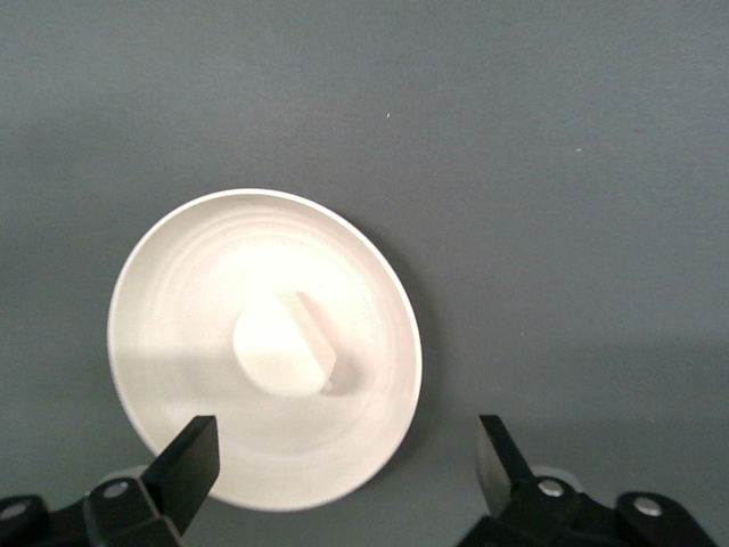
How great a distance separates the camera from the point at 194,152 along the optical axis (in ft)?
0.933

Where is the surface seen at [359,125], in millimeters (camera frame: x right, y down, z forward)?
(-5, -90, 265)

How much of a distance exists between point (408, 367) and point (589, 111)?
0.579ft

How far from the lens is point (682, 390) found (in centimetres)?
25.4

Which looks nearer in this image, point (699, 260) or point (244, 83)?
point (699, 260)

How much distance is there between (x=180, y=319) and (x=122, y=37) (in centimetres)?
18.7

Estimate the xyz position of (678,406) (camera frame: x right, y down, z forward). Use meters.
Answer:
(0.182, 0.077, 0.256)

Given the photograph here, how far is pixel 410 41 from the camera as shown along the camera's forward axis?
25.4 centimetres

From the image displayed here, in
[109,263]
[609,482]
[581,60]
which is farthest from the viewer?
[109,263]

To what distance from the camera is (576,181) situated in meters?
0.250

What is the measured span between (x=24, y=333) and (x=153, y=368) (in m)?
0.119

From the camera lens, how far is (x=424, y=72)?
0.255 m

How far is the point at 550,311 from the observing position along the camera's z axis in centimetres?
26.1

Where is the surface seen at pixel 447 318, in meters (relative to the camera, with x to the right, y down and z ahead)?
(0.049, 0.027, 0.271)

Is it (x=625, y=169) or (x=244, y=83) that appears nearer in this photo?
(x=625, y=169)

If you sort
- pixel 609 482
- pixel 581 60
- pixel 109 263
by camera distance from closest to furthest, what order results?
pixel 581 60 → pixel 609 482 → pixel 109 263

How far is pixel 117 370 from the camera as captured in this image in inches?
11.03

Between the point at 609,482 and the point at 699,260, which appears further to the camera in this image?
the point at 609,482

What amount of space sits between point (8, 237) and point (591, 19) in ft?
1.327

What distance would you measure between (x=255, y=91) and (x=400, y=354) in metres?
0.184

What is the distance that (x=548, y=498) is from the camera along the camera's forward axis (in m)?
0.100

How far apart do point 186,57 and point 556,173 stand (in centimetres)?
23.8

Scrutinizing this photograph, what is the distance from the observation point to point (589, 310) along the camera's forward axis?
257 mm
